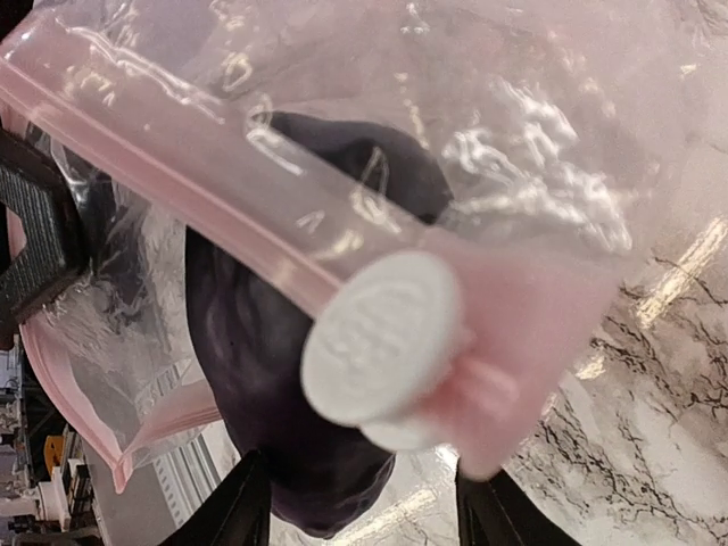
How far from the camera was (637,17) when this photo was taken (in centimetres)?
14.2

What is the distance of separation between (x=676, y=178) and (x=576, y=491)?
148mm

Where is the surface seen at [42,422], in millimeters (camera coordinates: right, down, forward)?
(-2563, 1253, 2340)

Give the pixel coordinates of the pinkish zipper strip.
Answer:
[171, 188]

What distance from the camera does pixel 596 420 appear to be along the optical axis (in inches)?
5.53

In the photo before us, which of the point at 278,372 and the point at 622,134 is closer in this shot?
the point at 278,372

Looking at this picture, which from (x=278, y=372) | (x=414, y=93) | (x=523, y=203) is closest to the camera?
(x=278, y=372)

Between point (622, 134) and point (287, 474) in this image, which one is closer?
point (287, 474)

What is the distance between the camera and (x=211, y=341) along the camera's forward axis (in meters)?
0.083

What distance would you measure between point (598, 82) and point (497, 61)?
6.3 centimetres

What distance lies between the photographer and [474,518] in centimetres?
7.7

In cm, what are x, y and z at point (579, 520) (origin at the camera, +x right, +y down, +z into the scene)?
(10.3, 11.4, 13.3)

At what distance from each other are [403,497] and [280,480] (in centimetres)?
13.3

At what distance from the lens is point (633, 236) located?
0.142m

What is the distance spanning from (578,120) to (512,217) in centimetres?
6.2

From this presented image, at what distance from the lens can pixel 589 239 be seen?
15.6cm

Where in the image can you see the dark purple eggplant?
(273, 375)

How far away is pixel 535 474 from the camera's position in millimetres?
152

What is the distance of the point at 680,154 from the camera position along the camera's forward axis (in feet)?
0.424
